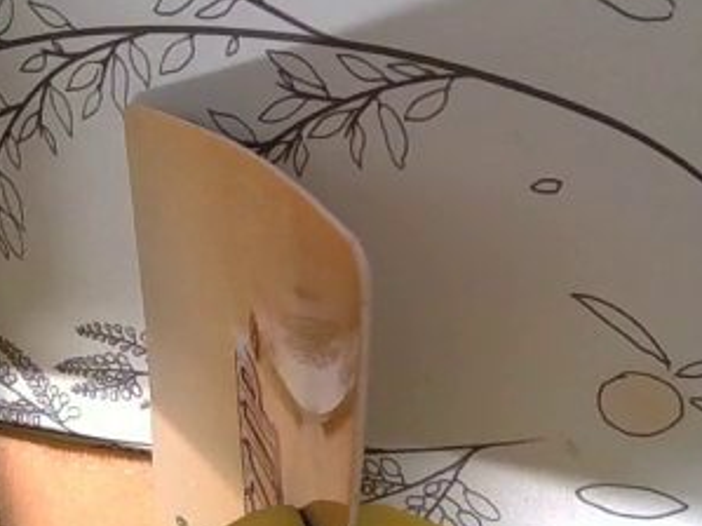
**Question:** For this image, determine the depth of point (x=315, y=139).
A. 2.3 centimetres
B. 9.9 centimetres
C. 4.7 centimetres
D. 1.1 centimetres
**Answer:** B

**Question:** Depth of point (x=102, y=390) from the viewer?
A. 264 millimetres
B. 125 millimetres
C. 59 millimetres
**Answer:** B

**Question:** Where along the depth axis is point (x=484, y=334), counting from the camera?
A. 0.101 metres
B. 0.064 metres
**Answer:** A

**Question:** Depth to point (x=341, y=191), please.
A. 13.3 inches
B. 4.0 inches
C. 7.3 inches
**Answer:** B

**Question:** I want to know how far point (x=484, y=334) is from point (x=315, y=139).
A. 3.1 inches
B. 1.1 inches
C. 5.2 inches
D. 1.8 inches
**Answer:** B

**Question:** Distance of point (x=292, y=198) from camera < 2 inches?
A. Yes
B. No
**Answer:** B

